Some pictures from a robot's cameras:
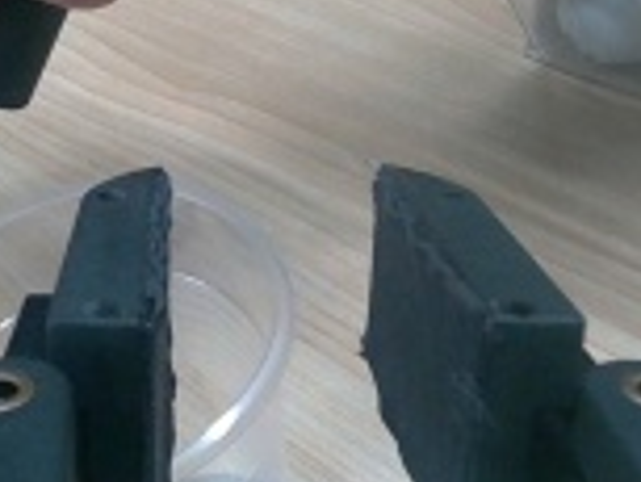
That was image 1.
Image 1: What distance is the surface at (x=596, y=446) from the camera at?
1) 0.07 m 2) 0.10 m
1
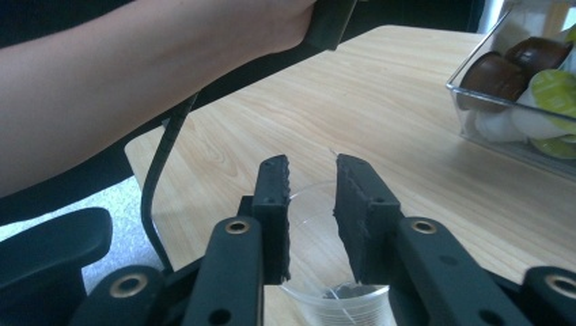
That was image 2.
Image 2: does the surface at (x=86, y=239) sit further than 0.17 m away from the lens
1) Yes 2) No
1
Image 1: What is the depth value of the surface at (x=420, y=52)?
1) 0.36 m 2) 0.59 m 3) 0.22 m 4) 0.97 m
1
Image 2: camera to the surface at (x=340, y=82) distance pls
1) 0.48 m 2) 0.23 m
1
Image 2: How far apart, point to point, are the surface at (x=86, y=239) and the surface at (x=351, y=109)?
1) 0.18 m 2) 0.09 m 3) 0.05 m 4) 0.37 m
4
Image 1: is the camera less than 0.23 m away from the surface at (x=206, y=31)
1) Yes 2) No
2
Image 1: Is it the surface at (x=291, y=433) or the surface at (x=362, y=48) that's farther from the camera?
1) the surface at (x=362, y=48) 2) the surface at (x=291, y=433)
1
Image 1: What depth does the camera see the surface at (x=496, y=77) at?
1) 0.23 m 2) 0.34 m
2
